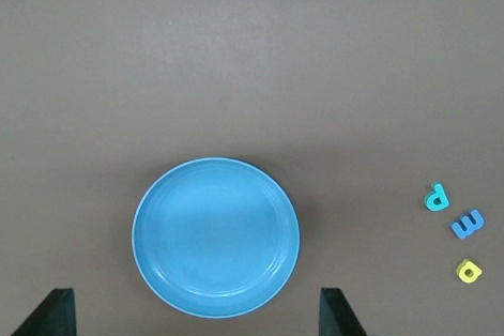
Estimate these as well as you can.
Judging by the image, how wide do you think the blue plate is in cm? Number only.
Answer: 19.6
